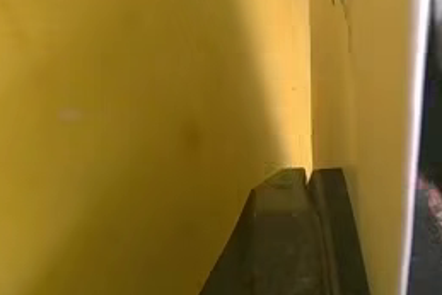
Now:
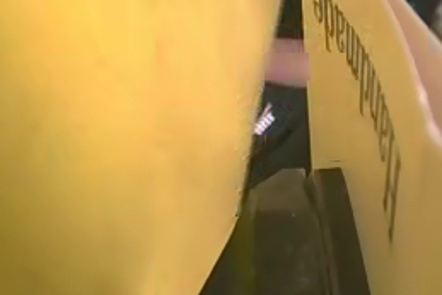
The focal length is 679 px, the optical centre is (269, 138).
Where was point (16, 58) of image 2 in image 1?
[248, 64]
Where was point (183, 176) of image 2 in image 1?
hidden
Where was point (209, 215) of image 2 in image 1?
hidden
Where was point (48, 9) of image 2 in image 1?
[275, 18]
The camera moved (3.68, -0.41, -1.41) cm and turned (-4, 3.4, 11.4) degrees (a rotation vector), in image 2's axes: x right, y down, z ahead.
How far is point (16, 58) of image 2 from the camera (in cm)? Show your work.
Match in image 1: (248, 64)
Lens distortion: small
Corrected for the turn = (248, 64) rotated by (4, -3.4, -11.4) degrees = (188, 25)
Disparity in x = 188 − 16 = 172 px
Pixels from centre = 188 − 269 = -81 px
Depth = (focal length × move right − pixels from centre × move ahead) ÷ disparity = (679 × 3.68 − (-81) × (-1.41)) ÷ 172 = (2498.72 − 114.21) ÷ 172 = 2384.51 ÷ 172 = 13.9 cm
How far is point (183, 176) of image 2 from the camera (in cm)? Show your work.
Match in image 1: hidden, so can't triangulate
Depth ≈ 19.4 cm
